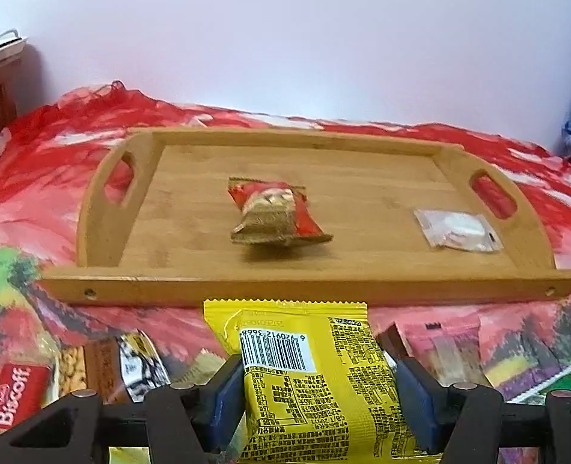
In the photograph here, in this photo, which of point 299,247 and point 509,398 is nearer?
point 509,398

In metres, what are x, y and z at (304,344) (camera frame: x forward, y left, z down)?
(0.148, -0.006, 0.038)

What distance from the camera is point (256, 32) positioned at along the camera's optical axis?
64.9 cm

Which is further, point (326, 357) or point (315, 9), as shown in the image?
point (315, 9)

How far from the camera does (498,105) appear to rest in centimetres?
71.1

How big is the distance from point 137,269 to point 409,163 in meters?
0.329

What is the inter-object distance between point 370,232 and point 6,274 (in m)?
0.289

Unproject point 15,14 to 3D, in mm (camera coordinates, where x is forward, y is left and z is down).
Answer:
(593, 460, -369)

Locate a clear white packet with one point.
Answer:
[457,229]

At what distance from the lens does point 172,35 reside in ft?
2.115

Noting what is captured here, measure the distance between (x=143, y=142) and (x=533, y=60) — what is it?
2.133 ft

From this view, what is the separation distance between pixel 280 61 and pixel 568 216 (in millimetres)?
475

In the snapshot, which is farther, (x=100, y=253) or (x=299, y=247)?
(x=299, y=247)

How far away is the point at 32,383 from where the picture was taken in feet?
0.701

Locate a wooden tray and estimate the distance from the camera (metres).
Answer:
(186, 215), 0.357 metres

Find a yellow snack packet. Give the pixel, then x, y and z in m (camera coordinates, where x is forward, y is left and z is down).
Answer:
[312,389], at (0.131, -0.008, 0.048)

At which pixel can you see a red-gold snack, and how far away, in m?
[273,213], 0.299 m

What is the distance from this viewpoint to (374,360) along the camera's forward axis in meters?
0.145

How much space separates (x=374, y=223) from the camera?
365mm

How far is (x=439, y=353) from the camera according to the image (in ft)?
0.764

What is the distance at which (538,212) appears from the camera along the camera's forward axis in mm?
439
